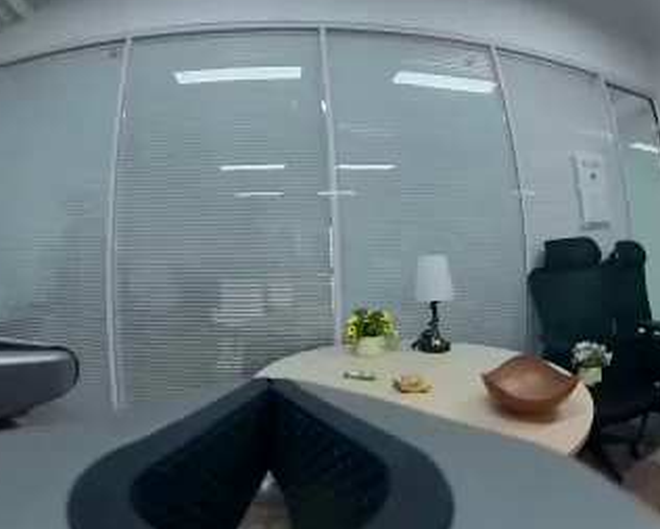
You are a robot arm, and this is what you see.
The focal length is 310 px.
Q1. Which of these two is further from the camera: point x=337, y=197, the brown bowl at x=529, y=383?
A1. Point x=337, y=197.

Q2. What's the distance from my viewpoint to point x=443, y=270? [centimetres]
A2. Around 123 centimetres.

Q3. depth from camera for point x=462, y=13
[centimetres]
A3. Around 160 centimetres.

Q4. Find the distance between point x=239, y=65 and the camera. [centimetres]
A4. Around 137 centimetres.

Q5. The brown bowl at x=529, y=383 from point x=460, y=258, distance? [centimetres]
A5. Around 90 centimetres.

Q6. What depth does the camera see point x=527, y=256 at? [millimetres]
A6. Around 1660 millimetres.

